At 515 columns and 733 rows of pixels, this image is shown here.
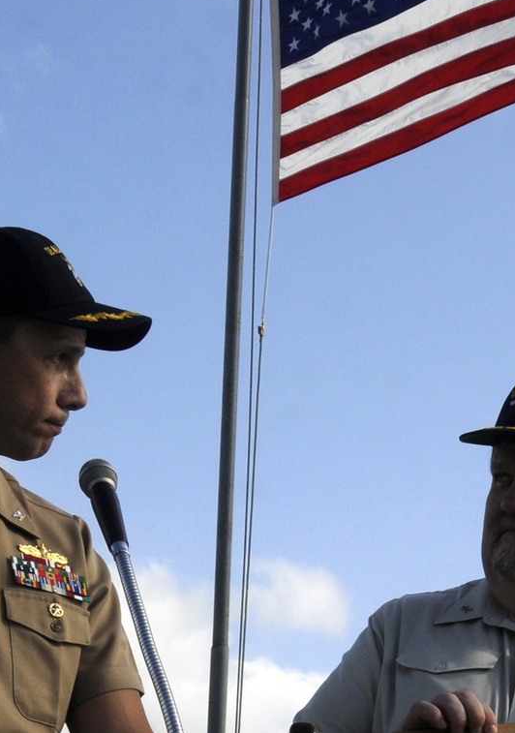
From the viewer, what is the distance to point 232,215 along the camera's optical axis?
5629mm

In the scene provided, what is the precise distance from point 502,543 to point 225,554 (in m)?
1.88

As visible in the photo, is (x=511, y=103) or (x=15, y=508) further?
(x=511, y=103)

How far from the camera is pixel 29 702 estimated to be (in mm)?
2640

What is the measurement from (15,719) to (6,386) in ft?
2.04

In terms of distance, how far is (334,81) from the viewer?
5821mm

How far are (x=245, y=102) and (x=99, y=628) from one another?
10.8ft

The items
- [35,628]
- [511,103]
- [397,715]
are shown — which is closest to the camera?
[35,628]

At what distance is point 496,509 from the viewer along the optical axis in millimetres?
3364

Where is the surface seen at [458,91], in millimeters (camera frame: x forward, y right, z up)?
(5857, 786, 1073)

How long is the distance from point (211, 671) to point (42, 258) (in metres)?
2.40

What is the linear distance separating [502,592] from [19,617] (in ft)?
3.79

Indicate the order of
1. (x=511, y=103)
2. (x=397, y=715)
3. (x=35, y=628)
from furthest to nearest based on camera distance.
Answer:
1. (x=511, y=103)
2. (x=397, y=715)
3. (x=35, y=628)

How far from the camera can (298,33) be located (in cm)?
592

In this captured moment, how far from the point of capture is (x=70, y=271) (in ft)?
9.50

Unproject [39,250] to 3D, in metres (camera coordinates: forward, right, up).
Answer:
(2.86, -0.42, 0.22)

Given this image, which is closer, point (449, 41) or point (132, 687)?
point (132, 687)

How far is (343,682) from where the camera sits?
3329 mm

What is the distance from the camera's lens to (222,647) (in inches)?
194

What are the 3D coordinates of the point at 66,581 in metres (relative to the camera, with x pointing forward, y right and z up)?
(2.85, -0.37, -0.41)

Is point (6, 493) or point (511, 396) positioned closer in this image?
point (6, 493)

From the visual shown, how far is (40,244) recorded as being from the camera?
2.87 m

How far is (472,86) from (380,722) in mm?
3271
